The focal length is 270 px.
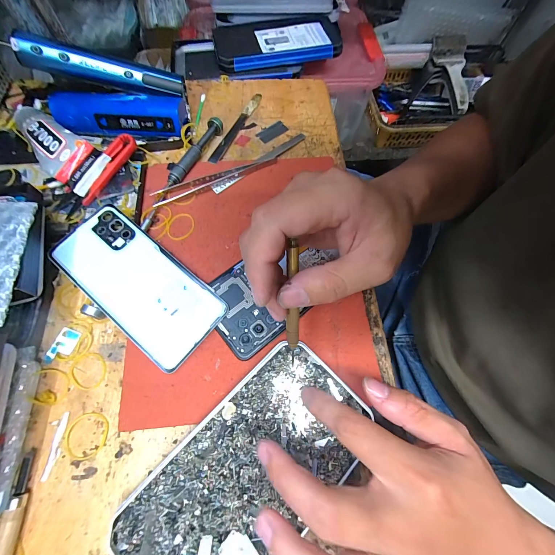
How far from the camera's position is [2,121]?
30.0 centimetres

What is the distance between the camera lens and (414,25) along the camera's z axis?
481 mm

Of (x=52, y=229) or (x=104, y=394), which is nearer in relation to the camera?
(x=104, y=394)

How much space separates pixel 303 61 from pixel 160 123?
8.96 inches

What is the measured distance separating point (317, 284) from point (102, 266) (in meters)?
0.193

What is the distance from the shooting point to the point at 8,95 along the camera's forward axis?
31.5cm

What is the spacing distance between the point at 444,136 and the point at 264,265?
26.7 centimetres

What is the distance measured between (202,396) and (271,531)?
10.1 cm

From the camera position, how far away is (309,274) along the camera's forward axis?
6.24 inches

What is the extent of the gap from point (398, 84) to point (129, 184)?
1.940 ft

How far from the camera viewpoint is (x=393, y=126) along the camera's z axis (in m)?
0.494

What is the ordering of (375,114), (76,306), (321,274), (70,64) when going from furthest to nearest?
(375,114), (70,64), (76,306), (321,274)

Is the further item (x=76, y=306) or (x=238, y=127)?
(x=238, y=127)

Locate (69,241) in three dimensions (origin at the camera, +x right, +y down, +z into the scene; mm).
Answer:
(-183, -32, 240)

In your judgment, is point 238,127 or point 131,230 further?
point 238,127

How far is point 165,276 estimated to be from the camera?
23.4cm

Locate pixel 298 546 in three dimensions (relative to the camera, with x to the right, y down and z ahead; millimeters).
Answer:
(10, 127, 129)

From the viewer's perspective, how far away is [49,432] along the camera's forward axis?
20.0cm

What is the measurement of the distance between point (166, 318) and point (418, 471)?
0.639 ft

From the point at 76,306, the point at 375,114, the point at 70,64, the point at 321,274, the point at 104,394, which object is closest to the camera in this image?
the point at 321,274

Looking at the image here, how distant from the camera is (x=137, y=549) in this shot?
0.566 feet

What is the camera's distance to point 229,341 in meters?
0.221

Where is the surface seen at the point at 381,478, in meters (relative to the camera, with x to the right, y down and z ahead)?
(0.058, 0.112, 0.152)
